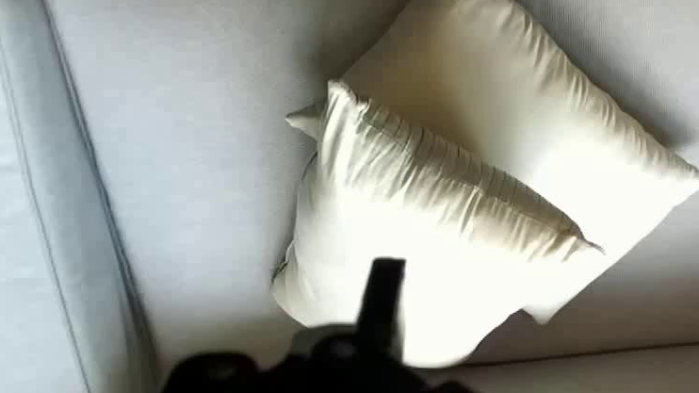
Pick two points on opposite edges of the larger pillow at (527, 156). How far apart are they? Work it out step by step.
Physical size ≈ 36.8 cm
Edges: (393, 22), (625, 253)
Size in pixels = sqrt((625 - 393)^2 + (253 - 22)^2) = 327 px
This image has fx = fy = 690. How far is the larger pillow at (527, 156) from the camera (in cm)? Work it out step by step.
Distance = focal length * physical size / size in pixels = 690 * 36.8 / 327 = 77.7 cm
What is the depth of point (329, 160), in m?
0.586
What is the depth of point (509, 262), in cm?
60.6
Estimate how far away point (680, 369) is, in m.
0.976
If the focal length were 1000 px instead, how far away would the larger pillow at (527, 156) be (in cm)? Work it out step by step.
Distance = focal length * physical size / size in pixels = 1000 * 36.8 / 327 = 112.5 cm
